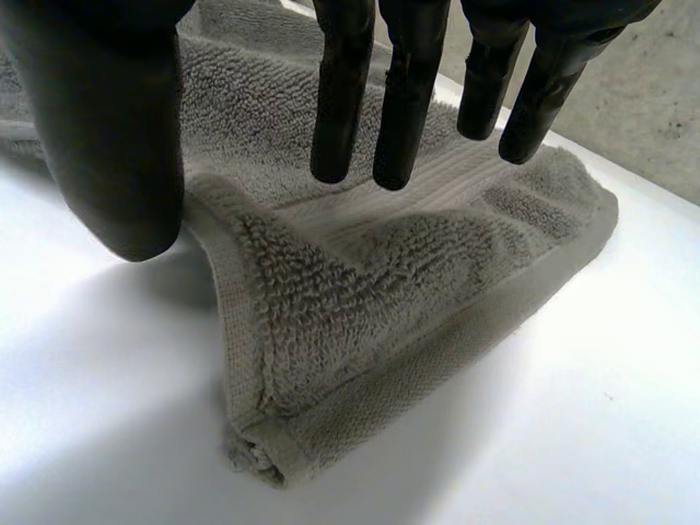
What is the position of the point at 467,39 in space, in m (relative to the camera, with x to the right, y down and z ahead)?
(0.207, -0.375, 0.732)

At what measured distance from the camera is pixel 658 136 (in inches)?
23.35

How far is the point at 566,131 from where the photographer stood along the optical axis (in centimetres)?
66.6

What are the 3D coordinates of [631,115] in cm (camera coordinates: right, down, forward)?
(40.6, -20.4, 60.7)

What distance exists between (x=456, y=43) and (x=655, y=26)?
0.949ft

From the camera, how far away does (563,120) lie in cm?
66.4

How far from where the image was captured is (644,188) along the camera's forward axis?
573 mm

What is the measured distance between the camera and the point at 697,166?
573 millimetres

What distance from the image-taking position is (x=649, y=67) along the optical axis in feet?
1.91

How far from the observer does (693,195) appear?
1.908 ft

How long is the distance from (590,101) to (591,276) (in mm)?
418

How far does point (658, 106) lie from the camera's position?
586 millimetres

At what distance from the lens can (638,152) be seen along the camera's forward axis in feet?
2.01

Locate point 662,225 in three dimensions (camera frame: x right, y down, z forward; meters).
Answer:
(0.352, -0.037, 0.476)
